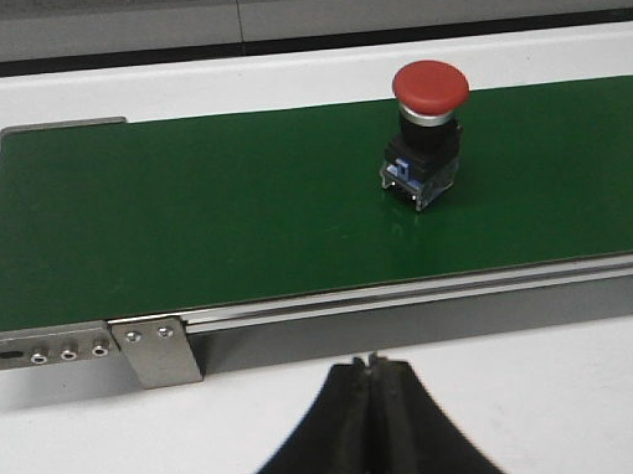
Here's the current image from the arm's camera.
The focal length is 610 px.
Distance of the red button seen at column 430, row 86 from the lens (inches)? 11.4 inches
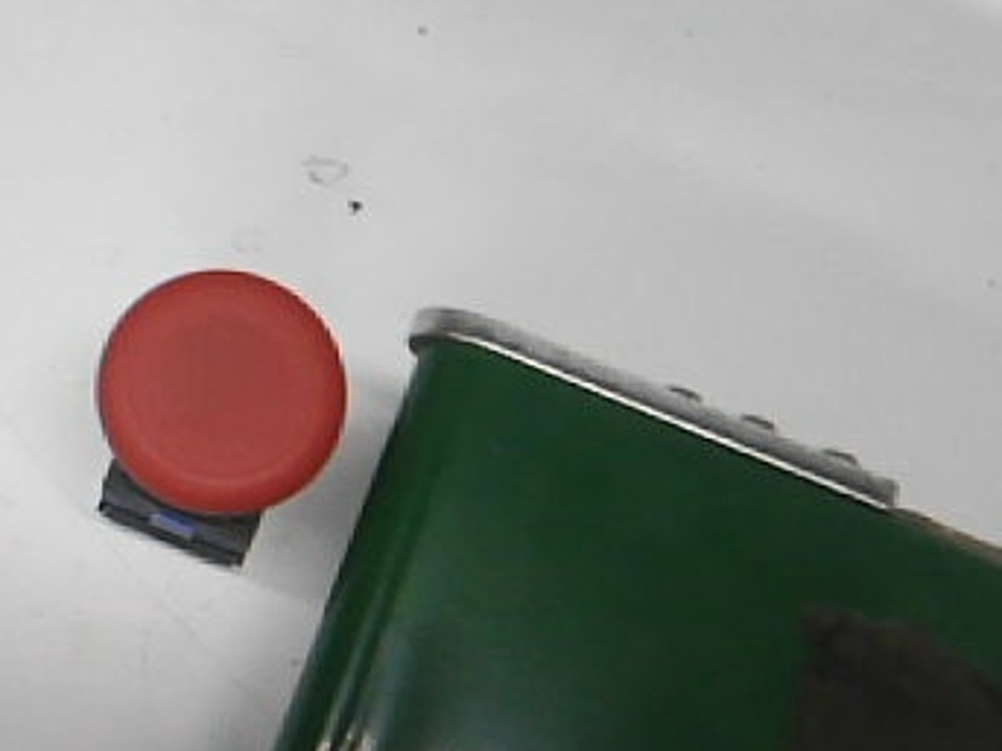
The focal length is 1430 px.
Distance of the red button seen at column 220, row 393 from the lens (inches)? 8.5 inches
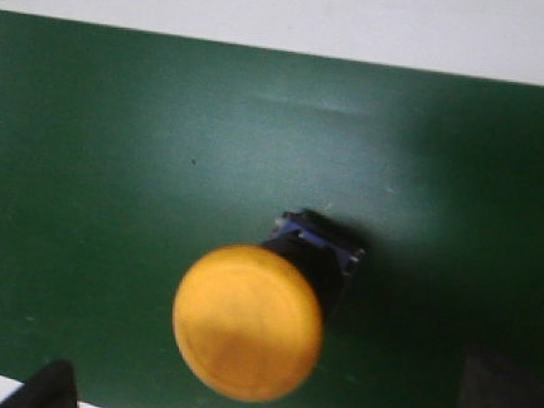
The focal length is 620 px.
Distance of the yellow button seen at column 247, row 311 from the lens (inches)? 5.7 inches
